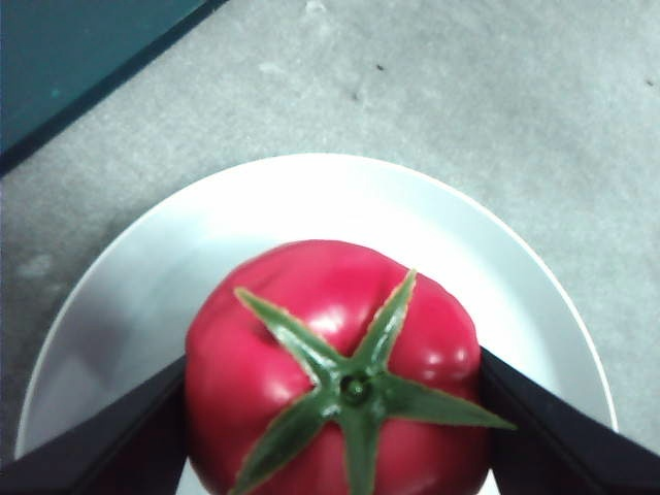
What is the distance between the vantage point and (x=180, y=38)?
21.2 cm

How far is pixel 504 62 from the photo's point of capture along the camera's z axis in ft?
0.836

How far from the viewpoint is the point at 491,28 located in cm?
26.3

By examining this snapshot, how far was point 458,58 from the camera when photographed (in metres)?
0.248

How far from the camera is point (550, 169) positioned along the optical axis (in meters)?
0.232

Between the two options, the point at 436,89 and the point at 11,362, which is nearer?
the point at 11,362

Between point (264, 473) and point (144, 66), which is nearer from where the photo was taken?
point (264, 473)

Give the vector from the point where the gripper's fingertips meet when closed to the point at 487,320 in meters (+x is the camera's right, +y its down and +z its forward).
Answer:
(0.059, -0.001, 0.064)

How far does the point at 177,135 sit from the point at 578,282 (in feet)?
0.605

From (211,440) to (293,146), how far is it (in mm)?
139

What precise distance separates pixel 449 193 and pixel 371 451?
12.1cm

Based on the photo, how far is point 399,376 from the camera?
96 millimetres

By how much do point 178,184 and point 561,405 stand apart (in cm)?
15.3

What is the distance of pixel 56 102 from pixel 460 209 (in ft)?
0.534

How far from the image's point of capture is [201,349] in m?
0.099

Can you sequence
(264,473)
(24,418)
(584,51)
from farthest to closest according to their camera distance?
(584,51)
(24,418)
(264,473)

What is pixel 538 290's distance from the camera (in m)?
0.186

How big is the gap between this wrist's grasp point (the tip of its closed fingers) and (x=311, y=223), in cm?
7.3

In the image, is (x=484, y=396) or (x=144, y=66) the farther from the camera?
(x=144, y=66)

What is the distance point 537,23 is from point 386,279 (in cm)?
24.1

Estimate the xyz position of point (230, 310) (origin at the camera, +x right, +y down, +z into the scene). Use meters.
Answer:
(-0.023, 0.013, 0.098)

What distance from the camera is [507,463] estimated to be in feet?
0.323

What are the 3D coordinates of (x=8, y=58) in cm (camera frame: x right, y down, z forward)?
(-13.1, -7.6, 18.6)

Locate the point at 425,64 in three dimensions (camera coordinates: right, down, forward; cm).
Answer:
(4.5, -9.4, 24.1)

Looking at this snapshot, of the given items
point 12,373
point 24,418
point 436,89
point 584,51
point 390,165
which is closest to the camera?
point 24,418

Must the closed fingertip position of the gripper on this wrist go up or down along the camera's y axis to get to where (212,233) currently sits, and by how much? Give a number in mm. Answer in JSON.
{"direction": "up", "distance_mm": 35}

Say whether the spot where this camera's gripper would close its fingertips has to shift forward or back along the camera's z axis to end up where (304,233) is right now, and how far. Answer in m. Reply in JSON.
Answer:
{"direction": "forward", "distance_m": 0.059}
